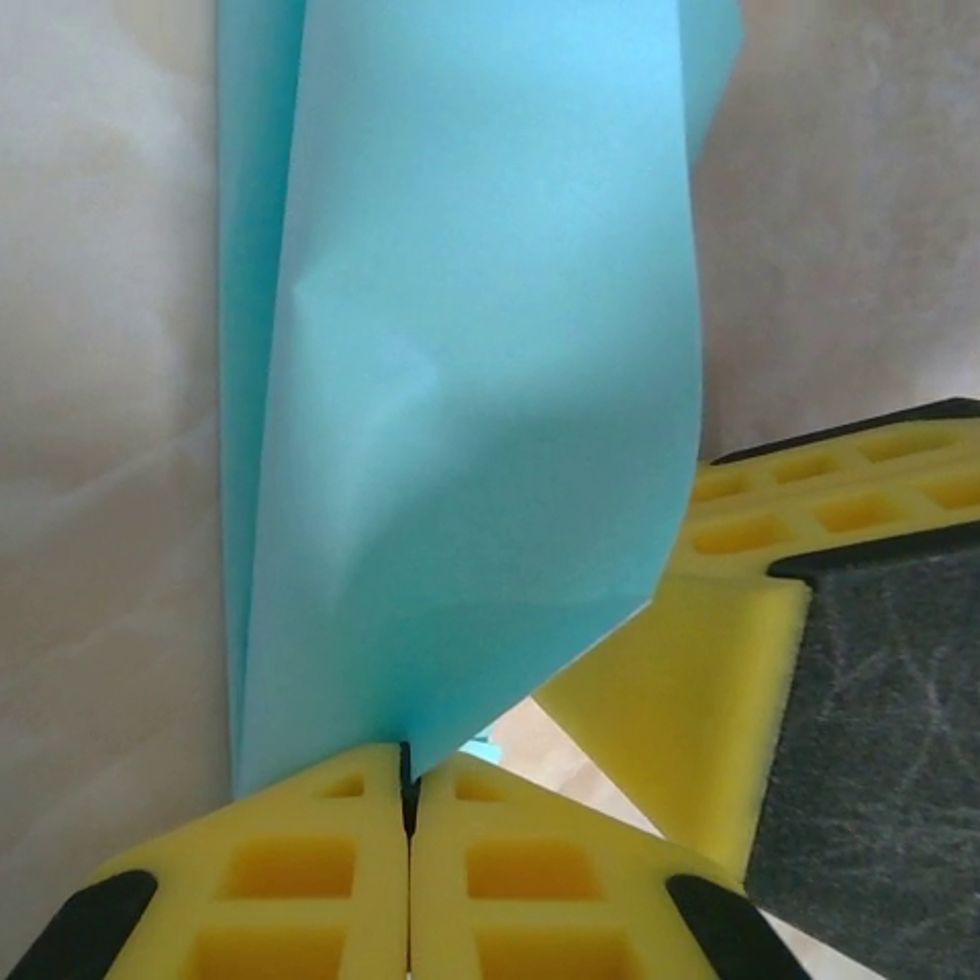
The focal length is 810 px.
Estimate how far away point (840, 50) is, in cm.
13.6
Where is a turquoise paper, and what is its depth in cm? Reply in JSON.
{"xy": [462, 311], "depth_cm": 7.1}
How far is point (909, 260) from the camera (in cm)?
16.0
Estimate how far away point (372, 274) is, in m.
0.071
